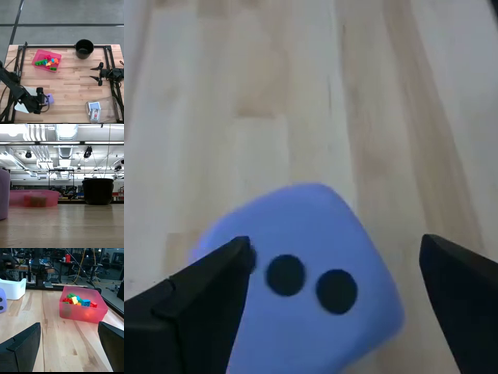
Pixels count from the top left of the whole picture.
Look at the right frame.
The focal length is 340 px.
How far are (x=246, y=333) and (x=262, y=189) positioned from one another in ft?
0.425

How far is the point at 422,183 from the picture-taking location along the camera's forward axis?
0.240 m

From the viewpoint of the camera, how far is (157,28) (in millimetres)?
323

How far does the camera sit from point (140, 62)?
0.305 metres

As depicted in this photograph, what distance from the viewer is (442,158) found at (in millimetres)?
247

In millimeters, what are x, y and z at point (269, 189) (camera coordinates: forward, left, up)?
(244, 31, -2)

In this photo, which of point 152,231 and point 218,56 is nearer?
point 152,231

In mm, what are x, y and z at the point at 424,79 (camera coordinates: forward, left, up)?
(278, -94, 89)

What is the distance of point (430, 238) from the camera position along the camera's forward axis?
0.338 ft

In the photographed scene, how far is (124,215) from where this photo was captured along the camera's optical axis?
0.242 m

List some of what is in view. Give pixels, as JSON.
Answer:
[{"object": "purple die", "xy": [305, 275]}]

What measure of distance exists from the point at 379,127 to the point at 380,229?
8.2 cm

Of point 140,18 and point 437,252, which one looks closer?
point 437,252

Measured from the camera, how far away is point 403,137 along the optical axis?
25.6 cm

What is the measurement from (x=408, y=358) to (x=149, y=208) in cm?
20.1

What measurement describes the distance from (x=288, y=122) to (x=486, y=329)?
0.217 meters

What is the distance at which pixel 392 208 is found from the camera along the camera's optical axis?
234 mm

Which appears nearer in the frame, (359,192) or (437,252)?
(437,252)
